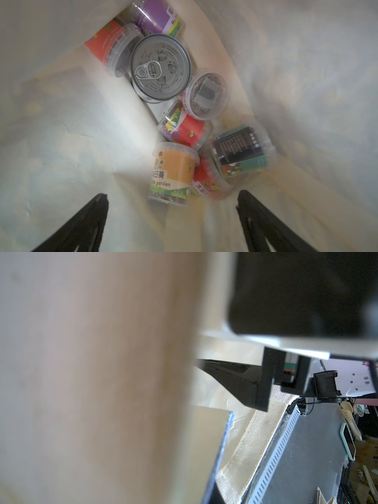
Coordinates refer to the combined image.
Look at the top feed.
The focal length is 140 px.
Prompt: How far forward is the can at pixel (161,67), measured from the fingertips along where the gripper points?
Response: About 0.125 meters.

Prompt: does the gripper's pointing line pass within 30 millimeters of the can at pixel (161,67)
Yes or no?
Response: No.

